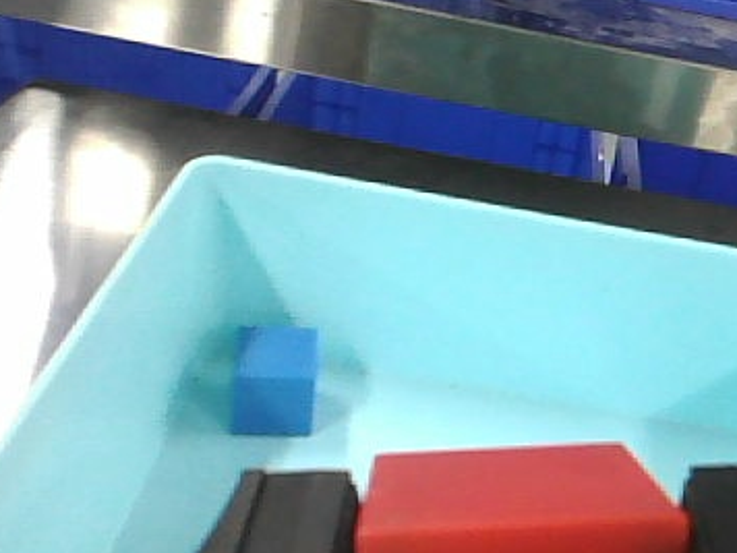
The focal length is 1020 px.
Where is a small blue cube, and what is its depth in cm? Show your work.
Pixel: (278, 355)
Edge pixels: (275, 326), (275, 433)
Apparent size = 433 - 326 = 107 px
Real size ≈ 4.6 cm
Depth = focal length · real size / apparent size = 1020 · 4.6 / 107 = 43.9 cm
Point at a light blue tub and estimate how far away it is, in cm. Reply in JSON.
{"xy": [481, 324], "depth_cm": 47.2}
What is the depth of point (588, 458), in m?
0.120
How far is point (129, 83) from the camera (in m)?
1.407
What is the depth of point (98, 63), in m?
1.413
